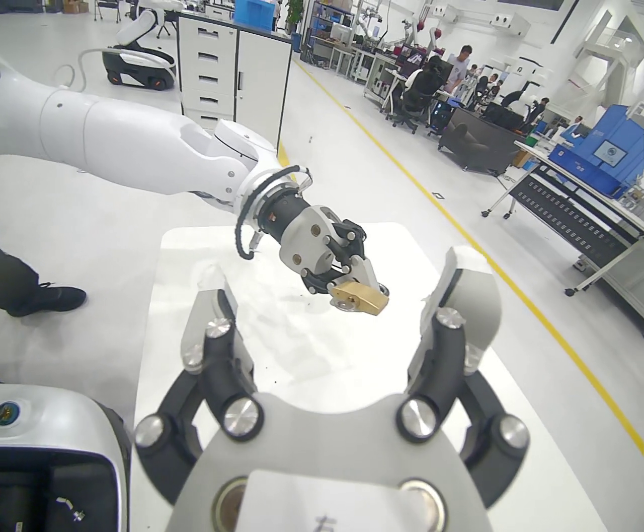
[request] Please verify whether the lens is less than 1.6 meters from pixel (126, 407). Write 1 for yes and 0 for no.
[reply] 1
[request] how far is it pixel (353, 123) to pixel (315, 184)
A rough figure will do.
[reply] About 213 centimeters
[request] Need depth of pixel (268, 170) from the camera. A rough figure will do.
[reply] About 27 centimeters
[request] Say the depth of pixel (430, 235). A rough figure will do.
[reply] About 199 centimeters
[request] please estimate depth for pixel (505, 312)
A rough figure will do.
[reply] About 158 centimeters
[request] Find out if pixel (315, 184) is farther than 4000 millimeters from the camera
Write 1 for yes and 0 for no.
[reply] 0
